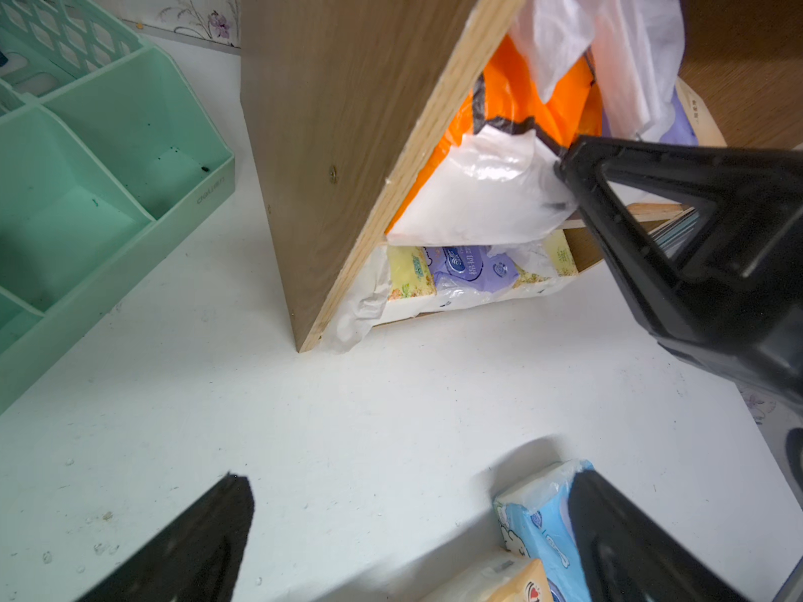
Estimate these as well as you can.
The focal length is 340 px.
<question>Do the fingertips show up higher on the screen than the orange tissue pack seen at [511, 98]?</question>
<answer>no</answer>
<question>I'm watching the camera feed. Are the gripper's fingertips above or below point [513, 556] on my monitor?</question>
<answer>above</answer>
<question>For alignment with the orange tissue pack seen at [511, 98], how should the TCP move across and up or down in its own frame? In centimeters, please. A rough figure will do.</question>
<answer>right by 4 centimeters, up by 9 centimeters</answer>
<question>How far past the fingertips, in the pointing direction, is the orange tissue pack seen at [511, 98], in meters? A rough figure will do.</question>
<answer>~0.09 meters</answer>
